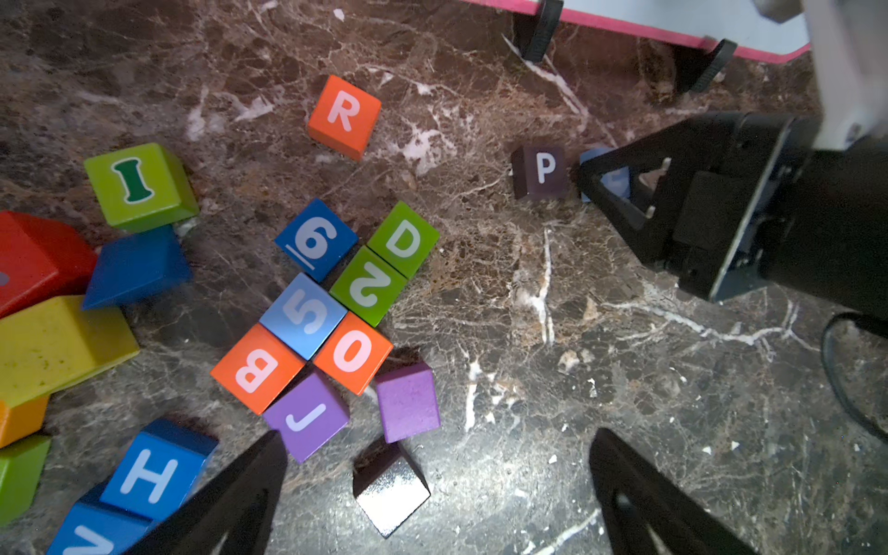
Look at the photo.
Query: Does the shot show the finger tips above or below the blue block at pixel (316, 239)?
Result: The finger tips appear below the blue block at pixel (316, 239) in the shot.
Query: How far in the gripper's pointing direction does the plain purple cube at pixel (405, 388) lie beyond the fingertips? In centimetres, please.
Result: Close to 6 cm.
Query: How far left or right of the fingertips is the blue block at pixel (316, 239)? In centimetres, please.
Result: From here, 6 cm to the left.
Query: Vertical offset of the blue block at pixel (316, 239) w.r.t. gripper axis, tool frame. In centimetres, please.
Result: Jog 3 cm up.
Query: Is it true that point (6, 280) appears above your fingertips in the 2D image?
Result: Yes.
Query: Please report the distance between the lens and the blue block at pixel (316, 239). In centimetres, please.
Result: Maybe 16 cm.
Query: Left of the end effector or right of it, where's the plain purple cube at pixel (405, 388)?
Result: That's left.
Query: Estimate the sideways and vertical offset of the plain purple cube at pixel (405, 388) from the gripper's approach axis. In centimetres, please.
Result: Go 2 cm to the left and 4 cm down.
